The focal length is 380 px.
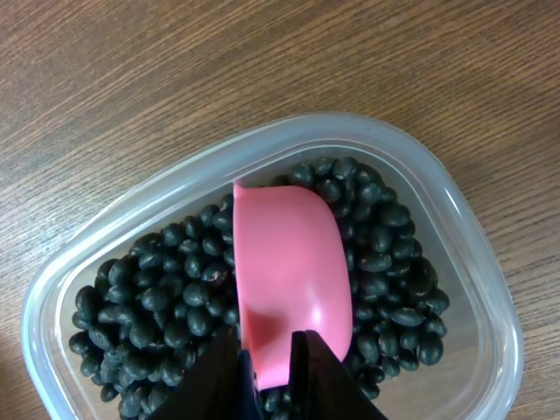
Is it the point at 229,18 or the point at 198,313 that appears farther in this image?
the point at 229,18

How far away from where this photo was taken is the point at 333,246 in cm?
12.5

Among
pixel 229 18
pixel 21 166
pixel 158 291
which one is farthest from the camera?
pixel 21 166

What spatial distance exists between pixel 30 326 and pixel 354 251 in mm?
121

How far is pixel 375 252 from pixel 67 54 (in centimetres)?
18.6

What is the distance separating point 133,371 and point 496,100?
18.6cm

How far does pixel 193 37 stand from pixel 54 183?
11.1 centimetres

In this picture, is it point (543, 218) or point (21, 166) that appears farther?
point (21, 166)

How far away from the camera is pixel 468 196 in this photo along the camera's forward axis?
0.575 ft

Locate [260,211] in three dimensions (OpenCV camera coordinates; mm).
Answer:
(-6, 1, 123)

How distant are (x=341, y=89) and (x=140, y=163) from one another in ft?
0.358

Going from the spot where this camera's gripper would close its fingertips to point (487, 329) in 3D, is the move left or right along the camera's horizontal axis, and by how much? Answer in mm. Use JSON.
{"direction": "right", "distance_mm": 64}

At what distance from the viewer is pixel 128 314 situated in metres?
0.136

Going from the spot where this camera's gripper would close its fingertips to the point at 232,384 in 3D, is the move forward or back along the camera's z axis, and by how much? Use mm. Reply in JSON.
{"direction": "back", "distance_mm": 20}

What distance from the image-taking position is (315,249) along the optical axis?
0.398 ft

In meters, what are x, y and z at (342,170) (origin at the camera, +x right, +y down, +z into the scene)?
(0.022, -0.014, 0.136)

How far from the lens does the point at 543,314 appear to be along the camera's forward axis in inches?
6.99

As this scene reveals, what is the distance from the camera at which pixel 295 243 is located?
12.0 centimetres

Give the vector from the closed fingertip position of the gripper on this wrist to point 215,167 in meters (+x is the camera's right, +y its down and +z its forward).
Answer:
(-0.017, -0.048, 0.023)

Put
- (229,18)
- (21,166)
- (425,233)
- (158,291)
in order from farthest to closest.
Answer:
1. (21,166)
2. (229,18)
3. (425,233)
4. (158,291)

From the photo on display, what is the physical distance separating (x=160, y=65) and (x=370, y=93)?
105mm

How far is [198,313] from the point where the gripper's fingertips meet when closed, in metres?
0.049

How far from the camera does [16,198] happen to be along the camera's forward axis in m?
0.212

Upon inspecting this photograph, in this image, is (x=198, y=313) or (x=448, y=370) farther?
(x=448, y=370)

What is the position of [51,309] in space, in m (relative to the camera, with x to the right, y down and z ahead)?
(-0.085, 0.037, 0.137)

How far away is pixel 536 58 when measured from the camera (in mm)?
164

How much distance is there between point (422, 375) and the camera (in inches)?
7.46
